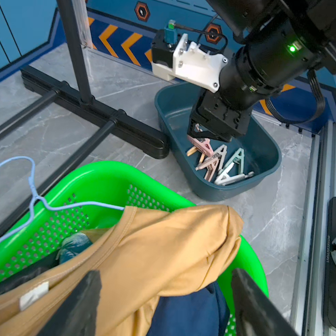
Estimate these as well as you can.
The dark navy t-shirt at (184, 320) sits 16.0 cm from the gripper's fingertips.
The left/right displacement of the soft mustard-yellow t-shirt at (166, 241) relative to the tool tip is 0.1 cm left.
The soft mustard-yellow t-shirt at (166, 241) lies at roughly 23.5 cm from the camera.
